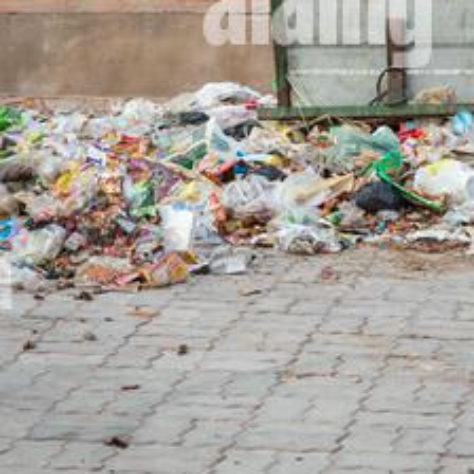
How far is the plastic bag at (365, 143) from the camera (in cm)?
998.4
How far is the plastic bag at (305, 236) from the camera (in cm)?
850.8
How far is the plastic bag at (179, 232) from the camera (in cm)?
834.4
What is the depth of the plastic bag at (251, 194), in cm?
898.4
